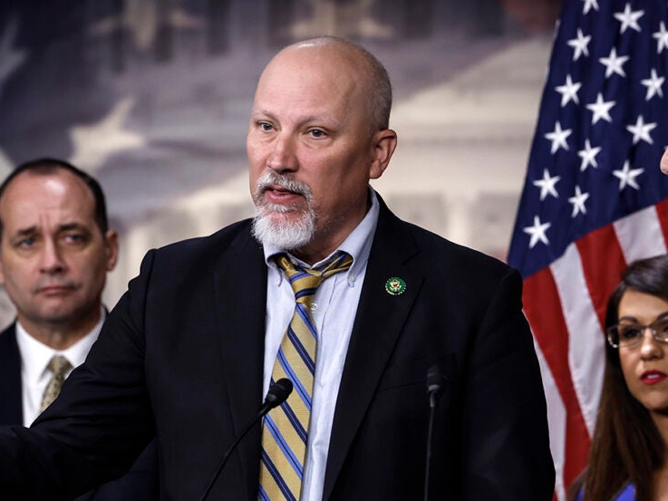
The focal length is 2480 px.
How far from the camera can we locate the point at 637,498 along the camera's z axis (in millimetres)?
6522

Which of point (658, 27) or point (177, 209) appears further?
point (177, 209)

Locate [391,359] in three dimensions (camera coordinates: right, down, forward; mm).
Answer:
(107, 205, 4670)

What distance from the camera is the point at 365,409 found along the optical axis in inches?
179

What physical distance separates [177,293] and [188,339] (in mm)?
147

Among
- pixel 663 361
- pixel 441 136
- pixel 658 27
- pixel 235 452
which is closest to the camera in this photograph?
pixel 235 452

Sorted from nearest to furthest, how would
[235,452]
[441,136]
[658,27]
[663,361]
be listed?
1. [235,452]
2. [663,361]
3. [658,27]
4. [441,136]

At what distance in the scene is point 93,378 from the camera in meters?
4.93

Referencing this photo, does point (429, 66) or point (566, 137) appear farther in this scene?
point (429, 66)

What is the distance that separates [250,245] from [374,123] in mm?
359

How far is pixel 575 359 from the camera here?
7.72 meters

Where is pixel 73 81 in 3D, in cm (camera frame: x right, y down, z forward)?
(-110, -72, 1045)

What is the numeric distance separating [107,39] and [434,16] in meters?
1.47

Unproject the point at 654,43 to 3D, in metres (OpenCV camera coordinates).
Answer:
(1.01, -0.65, 7.85)

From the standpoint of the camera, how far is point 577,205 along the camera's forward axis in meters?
7.89

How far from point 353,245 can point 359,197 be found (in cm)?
13

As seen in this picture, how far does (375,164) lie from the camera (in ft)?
17.0

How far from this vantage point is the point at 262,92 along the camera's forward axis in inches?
195

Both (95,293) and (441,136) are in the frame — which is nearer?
(95,293)

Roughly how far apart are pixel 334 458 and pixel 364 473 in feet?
0.21

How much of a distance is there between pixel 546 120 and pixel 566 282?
58 centimetres

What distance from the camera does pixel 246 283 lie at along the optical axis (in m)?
4.95

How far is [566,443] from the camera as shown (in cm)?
772
